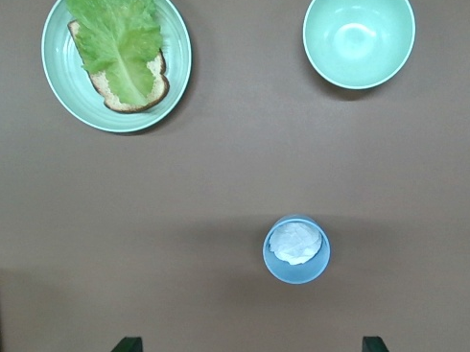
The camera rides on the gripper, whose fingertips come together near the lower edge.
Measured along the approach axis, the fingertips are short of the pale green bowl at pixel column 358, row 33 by 34.8 cm.
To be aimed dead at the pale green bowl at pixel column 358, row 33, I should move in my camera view up.
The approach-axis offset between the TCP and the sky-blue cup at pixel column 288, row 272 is 31.2 cm.
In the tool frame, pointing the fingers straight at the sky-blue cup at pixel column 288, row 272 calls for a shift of 2.4 cm right and 5.3 cm down.
